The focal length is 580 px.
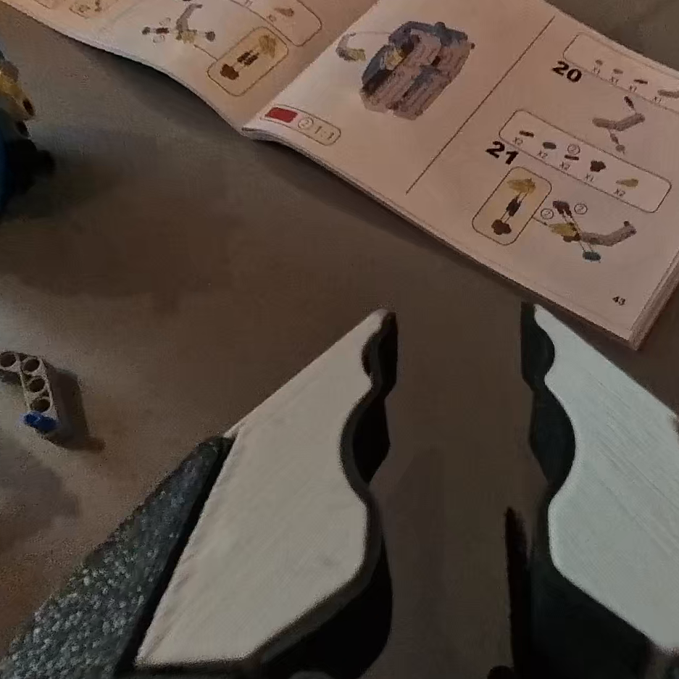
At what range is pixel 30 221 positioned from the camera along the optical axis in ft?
0.885

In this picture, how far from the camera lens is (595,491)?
0.075m

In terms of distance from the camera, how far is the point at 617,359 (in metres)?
0.184

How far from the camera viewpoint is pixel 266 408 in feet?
0.342

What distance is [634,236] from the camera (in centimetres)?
20.2

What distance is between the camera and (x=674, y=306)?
188mm

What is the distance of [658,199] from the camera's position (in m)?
0.207
